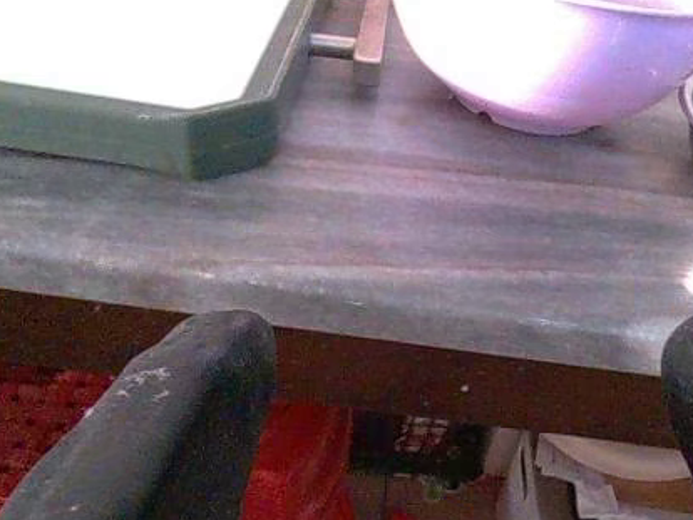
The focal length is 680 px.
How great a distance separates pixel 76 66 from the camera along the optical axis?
230 millimetres

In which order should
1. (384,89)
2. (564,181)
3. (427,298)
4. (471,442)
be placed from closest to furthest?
(427,298), (564,181), (384,89), (471,442)

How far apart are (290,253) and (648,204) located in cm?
13.4

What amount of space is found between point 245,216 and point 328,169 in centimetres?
4.1

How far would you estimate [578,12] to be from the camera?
0.698ft

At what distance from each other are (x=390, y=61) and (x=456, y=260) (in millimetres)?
145

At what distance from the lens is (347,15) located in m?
0.35

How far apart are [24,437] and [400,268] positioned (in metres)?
0.35

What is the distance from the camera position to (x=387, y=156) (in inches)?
9.79

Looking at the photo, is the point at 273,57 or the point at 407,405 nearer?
the point at 407,405

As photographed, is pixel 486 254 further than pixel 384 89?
No

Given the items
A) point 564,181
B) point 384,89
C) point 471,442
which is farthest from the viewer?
point 471,442

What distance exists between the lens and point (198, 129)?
0.21 m

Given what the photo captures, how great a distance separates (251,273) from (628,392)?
0.12 metres

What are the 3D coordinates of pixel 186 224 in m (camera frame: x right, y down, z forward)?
(-0.046, -0.010, 0.206)

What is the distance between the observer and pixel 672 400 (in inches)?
3.59

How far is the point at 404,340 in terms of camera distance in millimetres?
196

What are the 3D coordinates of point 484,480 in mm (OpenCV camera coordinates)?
(202, 324, 959)

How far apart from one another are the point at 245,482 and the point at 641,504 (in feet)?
2.27

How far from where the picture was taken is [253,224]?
0.685 ft

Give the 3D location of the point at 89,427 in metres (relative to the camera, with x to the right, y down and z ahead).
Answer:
(-0.025, 0.017, 0.070)

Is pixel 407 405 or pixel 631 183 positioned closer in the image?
pixel 407 405

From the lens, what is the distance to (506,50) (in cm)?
23.3
